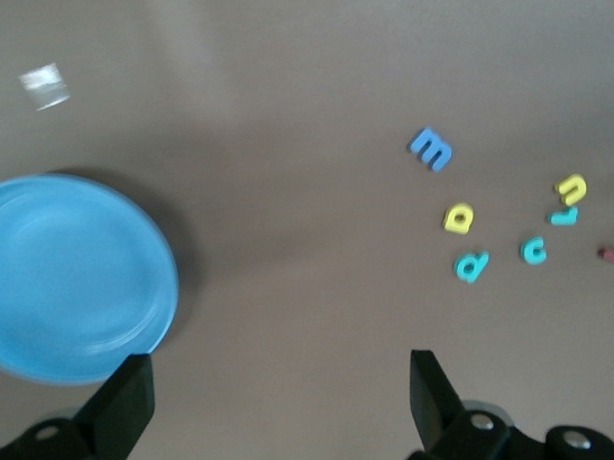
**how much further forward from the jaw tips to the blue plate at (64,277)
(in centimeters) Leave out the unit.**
22.8

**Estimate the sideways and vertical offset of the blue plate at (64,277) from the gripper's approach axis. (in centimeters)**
left by 21.5; down by 3.3

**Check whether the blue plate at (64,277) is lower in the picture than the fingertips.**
no

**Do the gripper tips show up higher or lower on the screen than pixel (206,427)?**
higher

